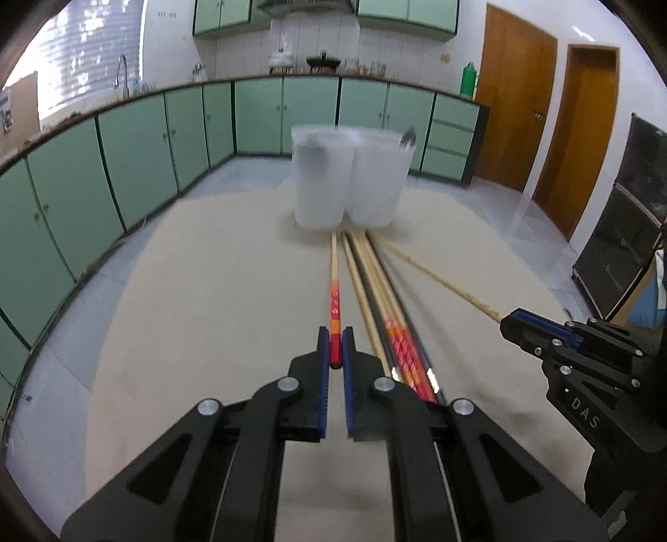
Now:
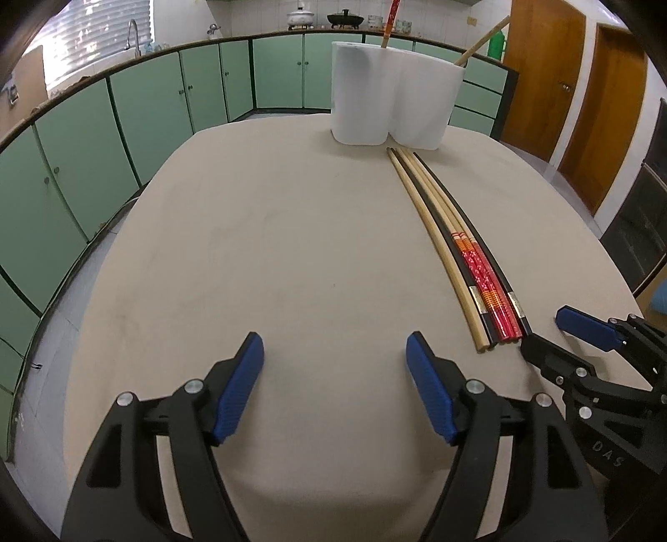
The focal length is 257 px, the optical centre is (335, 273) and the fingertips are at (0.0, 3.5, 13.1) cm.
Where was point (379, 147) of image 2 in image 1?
[335, 230]
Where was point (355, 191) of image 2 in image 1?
[306, 284]
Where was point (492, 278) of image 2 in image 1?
[414, 359]
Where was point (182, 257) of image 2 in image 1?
[171, 342]
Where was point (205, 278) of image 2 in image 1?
[190, 360]
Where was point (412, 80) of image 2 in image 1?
[363, 169]
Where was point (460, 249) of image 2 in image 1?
[389, 335]
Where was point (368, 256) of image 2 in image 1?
[311, 346]
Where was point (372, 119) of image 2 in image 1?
[329, 204]
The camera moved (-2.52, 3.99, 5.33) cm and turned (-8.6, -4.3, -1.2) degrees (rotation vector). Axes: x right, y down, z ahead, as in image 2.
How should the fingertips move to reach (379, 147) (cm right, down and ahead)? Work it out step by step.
Same point in image 1: (335, 230)
Lens distortion: too large to triangulate
Depth: about 27.4 cm
Right of the camera: about 5.3 cm
Down from the camera: about -14.9 cm
Offset = (right, down, depth) - fingertips = (5.3, -14.9, 27.4) - (0.0, 3.5, 13.1) = (5.3, -18.4, 14.3) cm
Between the fingers? no
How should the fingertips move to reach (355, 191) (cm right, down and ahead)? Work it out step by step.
Same point in image 1: (306, 284)
Lens distortion: small
Corrected for the turn = (306, 284) rotated by (8.6, 4.3, 1.2) degrees = (326, 245)
Parallax in y = 245 - 191 = 54 px
Pixels from centre = 245 - 273 = -28 px
Depth = (focal length * move down - pixels from centre * move ahead) / parallax = (257 * 3.99 - (-28) * 5.33) / 54 = (1025.43 - (-149.24)) / 54 = 1174.67 / 54 = 21.8 cm
Right of the camera: about 1.8 cm
Down from the camera: about -7.2 cm
Offset = (right, down, depth) - fingertips = (1.8, -7.2, 21.8) - (0.0, 3.5, 13.1) = (1.8, -10.7, 8.7) cm
Between the fingers? no
